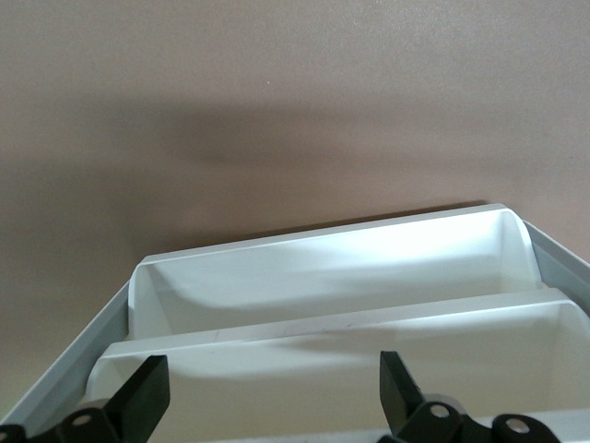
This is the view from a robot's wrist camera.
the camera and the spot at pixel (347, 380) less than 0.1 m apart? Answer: no
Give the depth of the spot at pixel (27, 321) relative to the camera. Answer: 0.301 m
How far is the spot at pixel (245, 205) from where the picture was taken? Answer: 0.250 m
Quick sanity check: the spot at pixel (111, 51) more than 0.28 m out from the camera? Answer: no
